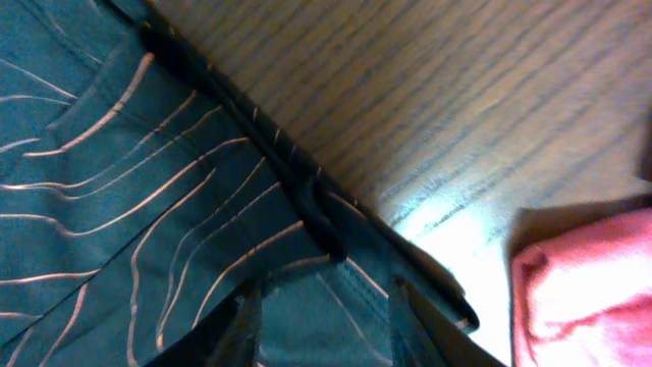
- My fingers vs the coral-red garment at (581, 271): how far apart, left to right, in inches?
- Right by 2.9in.
